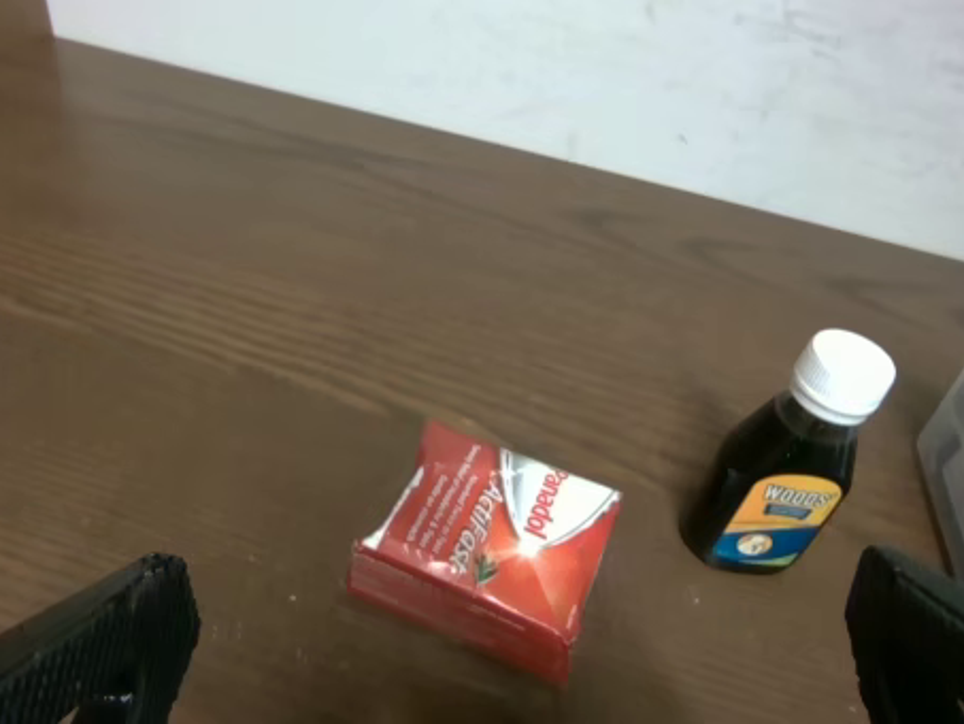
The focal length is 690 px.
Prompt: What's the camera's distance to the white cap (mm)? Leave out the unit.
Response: 234

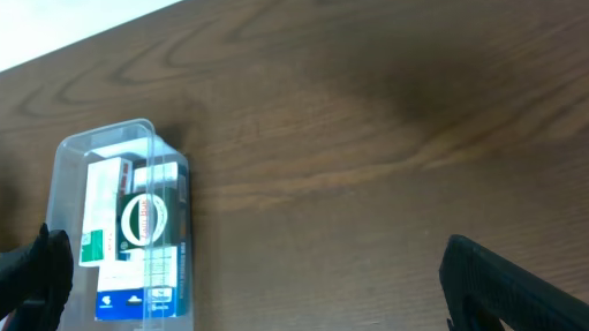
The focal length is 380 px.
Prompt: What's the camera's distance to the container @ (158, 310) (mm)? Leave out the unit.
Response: 388

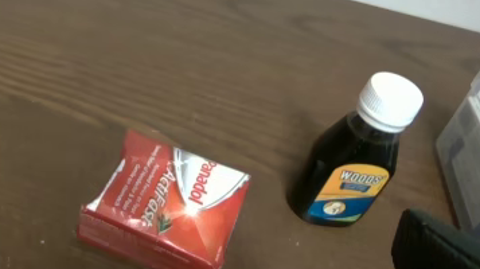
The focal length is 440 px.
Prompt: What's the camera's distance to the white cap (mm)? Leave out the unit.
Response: 233

